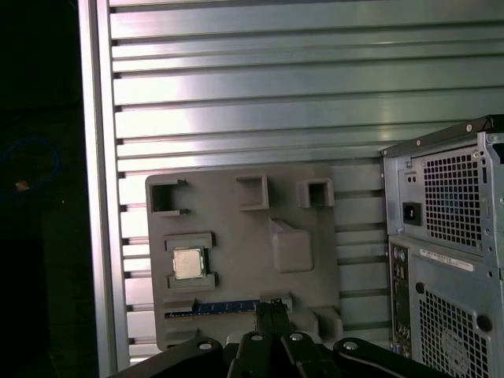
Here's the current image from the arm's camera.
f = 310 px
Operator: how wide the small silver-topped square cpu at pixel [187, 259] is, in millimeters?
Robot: 34
